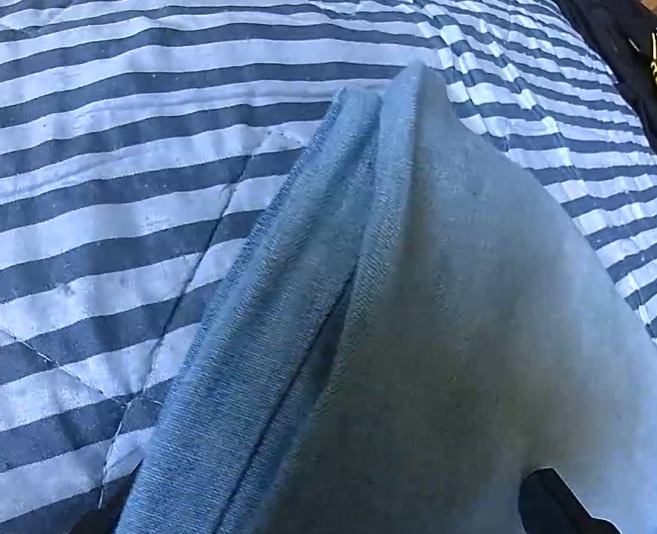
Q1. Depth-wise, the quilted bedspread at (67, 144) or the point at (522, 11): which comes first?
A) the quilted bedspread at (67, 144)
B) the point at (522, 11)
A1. A

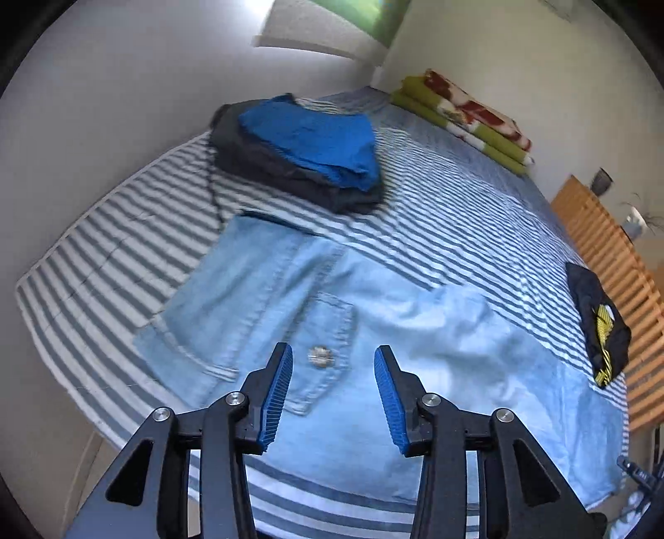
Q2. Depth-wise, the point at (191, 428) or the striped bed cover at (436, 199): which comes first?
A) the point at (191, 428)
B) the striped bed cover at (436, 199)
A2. A

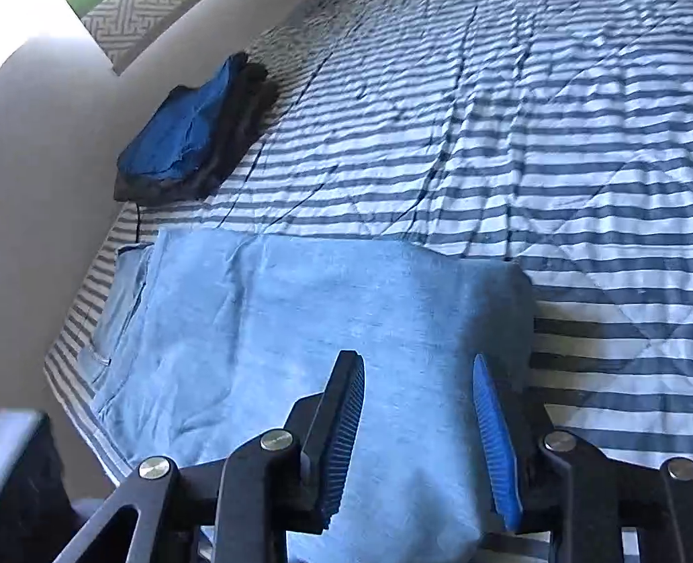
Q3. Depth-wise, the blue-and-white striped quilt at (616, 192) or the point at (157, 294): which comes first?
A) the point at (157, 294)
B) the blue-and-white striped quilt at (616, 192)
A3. B

